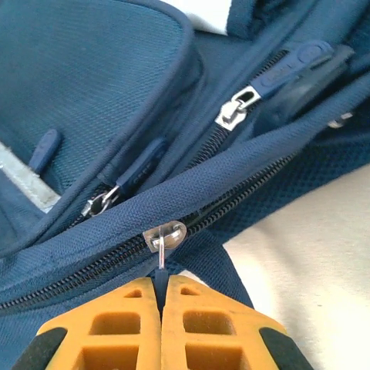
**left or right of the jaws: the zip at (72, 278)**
The answer is left.

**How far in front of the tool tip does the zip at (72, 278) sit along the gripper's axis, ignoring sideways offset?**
About 0.4 inches.

